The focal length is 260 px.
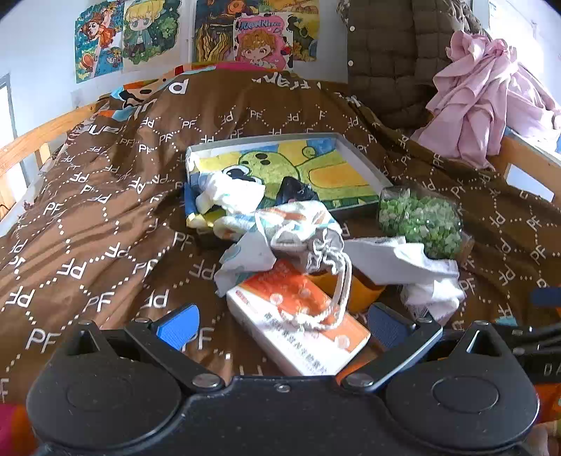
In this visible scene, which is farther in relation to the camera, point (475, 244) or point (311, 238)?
point (475, 244)

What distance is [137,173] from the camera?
1.292ft

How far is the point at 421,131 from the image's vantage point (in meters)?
0.548

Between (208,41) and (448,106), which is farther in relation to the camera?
(208,41)

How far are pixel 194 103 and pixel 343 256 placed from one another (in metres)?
0.543

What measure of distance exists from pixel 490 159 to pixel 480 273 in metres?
0.326

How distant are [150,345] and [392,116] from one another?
83.2 cm

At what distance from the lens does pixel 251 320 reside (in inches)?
9.05

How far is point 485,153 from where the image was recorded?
0.405 meters

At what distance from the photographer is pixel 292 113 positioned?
1.943 feet

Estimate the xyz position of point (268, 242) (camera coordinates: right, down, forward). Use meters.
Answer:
(-0.016, 0.000, 0.264)

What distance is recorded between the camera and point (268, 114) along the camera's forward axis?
58.0cm

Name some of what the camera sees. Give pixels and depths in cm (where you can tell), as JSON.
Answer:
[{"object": "brown quilted coat", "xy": [389, 63], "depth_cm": 63.7}, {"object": "patterned drawstring pouch", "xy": [298, 232]}, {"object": "brown bedspread", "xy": [105, 218], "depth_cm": 30.7}, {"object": "pink garment", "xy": [484, 105], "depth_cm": 39.1}, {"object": "white cloth", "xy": [403, 263], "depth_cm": 25.8}, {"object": "frog-picture tray", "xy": [361, 168], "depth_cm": 51.9}]

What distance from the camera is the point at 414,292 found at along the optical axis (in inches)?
10.02

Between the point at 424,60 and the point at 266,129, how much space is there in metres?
0.507

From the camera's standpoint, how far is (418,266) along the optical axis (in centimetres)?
25.1

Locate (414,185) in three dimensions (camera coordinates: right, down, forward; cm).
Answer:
(23.2, -10.1, 41.9)

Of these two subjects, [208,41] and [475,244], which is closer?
[475,244]
